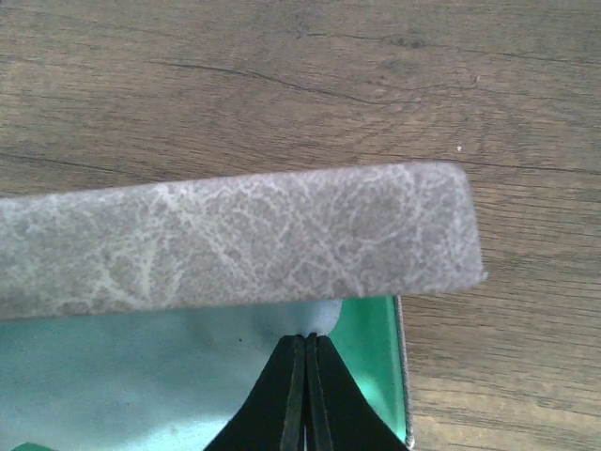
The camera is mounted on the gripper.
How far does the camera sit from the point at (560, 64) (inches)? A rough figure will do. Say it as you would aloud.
Five inches
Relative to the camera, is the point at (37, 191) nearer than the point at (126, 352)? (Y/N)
N
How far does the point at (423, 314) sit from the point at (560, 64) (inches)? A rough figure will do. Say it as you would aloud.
Four inches
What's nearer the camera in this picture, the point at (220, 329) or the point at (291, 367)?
The point at (291, 367)
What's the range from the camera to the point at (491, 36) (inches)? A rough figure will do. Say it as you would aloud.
Five inches
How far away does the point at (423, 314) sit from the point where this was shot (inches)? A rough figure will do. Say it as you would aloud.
Five inches
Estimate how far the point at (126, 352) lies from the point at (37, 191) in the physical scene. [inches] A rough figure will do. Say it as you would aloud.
Three inches
